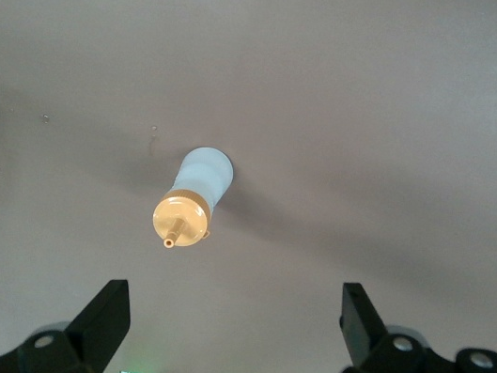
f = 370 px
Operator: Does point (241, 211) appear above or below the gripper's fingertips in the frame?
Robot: Point (241, 211) appears above the gripper's fingertips in the frame.
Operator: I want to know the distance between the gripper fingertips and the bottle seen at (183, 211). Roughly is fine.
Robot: From the fingertips, the distance to the bottle seen at (183, 211) comes to 8 inches.
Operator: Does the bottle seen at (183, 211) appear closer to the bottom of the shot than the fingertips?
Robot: No.
